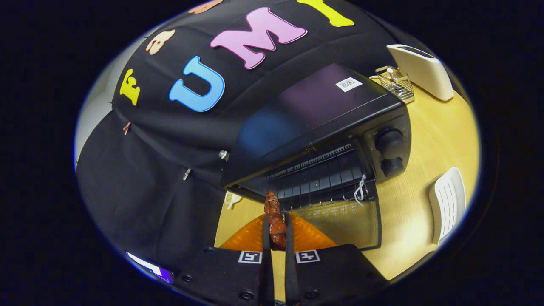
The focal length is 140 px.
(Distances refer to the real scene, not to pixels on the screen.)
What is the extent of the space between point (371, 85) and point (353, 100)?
0.147 feet

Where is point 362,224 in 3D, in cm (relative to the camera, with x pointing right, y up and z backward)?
(16.2, -14.1, -19.4)

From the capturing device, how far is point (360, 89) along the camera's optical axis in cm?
13.4

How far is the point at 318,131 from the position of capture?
0.493ft

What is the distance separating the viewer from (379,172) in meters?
0.18

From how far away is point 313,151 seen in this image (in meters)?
0.15

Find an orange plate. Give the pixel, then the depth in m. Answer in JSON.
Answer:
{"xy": [312, 237], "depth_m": 0.084}

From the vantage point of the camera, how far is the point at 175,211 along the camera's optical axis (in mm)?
748

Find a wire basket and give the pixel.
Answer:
[396,83]

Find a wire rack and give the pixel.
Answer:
[317, 178]

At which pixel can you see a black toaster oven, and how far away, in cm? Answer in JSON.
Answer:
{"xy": [323, 106], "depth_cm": 16.6}

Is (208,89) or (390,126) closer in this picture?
(390,126)

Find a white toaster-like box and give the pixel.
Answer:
[423,70]

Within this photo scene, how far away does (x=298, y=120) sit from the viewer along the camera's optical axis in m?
0.19

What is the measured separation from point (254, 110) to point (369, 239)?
2.385 ft

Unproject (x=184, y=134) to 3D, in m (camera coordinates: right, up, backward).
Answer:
(-0.590, 0.182, -0.747)

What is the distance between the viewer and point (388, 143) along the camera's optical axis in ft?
0.38

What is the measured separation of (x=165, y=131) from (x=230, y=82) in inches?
23.56

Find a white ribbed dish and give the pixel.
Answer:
(448,204)

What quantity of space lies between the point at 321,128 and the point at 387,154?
0.09 m

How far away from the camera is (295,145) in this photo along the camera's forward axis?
16.5cm

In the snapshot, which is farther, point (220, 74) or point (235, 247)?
point (220, 74)

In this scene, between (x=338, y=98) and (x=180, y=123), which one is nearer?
(x=338, y=98)
